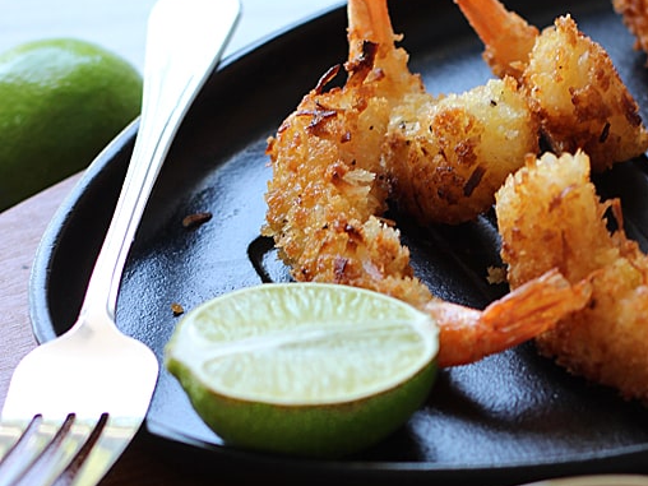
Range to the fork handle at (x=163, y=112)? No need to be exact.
19 inches
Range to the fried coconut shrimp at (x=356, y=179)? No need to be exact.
18 inches
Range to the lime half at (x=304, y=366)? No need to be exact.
16 inches
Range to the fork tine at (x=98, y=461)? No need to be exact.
16 inches
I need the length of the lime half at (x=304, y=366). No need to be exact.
2 inches
